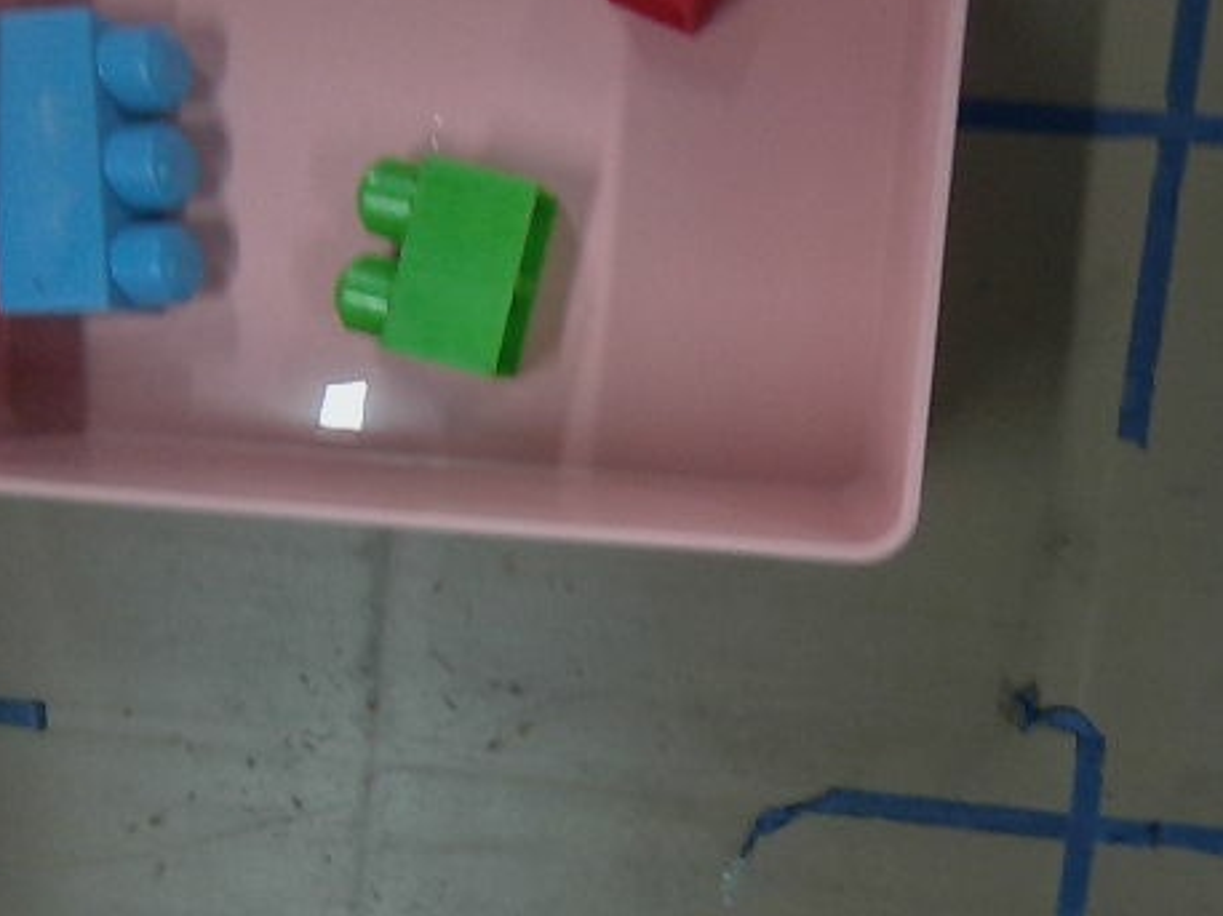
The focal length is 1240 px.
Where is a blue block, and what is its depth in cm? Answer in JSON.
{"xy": [92, 174], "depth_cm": 39.1}
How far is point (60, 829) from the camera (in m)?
0.455
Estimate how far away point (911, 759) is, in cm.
43.1
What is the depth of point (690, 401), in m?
0.420
